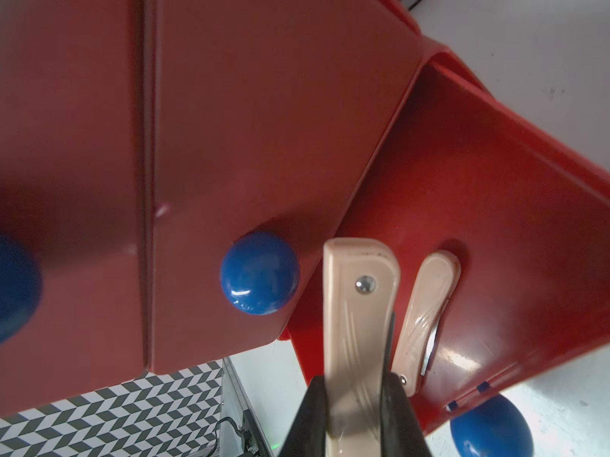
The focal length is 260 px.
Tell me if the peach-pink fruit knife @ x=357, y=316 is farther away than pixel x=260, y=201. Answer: No
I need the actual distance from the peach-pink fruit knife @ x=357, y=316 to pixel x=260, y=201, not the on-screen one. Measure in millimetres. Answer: About 52 millimetres.
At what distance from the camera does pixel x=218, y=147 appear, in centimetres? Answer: Close to 8.0 centimetres.
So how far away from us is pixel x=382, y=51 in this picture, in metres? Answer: I'd say 0.077 metres.
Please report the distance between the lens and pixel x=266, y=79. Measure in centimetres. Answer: 7.2 centimetres from the camera.
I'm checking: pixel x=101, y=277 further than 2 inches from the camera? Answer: Yes
